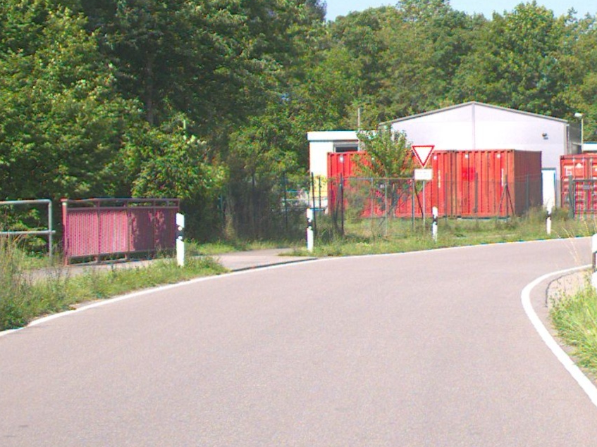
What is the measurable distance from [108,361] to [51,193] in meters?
27.2

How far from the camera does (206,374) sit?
1949 cm

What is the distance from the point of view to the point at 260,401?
17119mm

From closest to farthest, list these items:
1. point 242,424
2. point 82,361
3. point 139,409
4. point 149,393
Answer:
point 242,424 < point 139,409 < point 149,393 < point 82,361

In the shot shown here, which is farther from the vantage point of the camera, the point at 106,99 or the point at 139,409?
the point at 106,99

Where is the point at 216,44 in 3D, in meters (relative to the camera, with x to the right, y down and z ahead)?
(-2.08, -4.51, 61.37)

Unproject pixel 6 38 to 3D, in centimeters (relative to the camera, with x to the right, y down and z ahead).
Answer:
(-595, -375, 4970)

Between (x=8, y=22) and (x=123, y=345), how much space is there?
2665 centimetres

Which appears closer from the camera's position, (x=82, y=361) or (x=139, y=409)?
(x=139, y=409)

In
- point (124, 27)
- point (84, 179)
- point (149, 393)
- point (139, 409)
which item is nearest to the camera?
point (139, 409)

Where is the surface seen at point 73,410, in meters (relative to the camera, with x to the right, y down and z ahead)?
(-1.53, 1.27, 16.58)

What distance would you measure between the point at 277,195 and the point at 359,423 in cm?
4816

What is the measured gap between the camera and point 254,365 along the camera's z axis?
20434 millimetres

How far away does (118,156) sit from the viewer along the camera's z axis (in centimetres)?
4859

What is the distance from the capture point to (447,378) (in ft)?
64.0

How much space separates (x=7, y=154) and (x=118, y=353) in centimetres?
2544

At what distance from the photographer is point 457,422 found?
15.7 meters

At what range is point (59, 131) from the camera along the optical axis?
155 ft

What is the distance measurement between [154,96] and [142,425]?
4149 cm

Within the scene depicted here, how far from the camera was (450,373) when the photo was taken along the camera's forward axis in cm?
1991

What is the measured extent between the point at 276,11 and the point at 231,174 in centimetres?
723

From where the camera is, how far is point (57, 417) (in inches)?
628

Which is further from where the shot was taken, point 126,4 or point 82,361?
point 126,4
